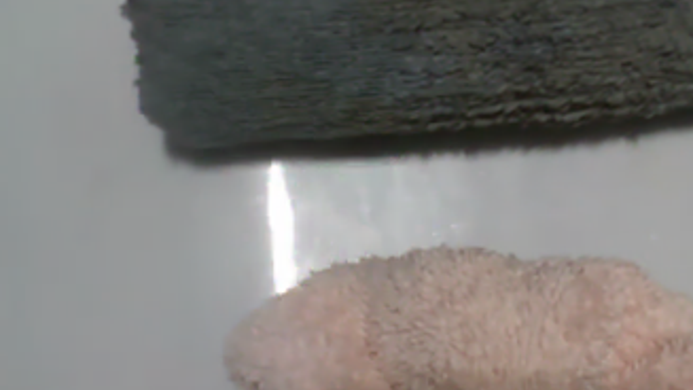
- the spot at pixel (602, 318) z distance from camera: 15.3 centimetres.
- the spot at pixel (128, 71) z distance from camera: 24.3 centimetres.
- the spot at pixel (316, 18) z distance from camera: 20.3 centimetres.
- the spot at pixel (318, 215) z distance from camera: 23.7 centimetres.
